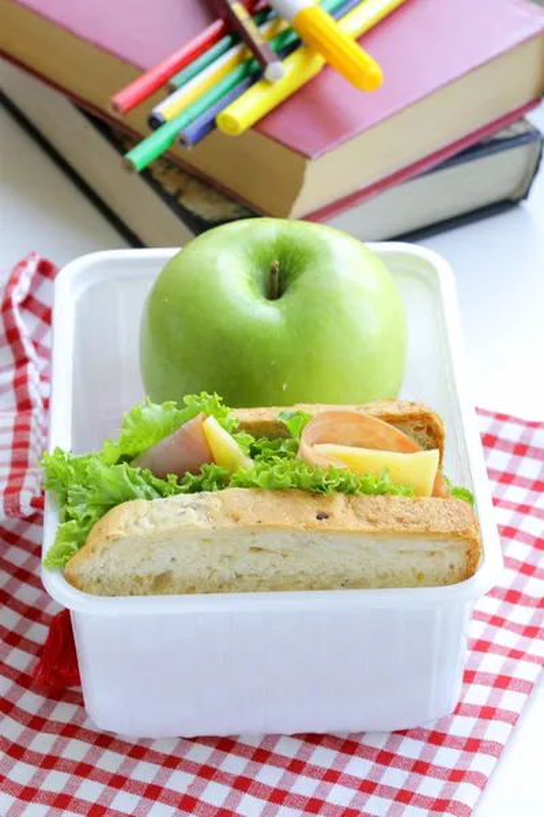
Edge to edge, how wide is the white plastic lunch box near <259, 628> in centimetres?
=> 13.1 centimeters
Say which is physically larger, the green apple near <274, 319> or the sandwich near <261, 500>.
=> the sandwich
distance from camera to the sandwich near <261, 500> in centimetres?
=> 54.2 centimeters
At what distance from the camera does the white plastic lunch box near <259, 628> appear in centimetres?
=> 55.6 centimeters
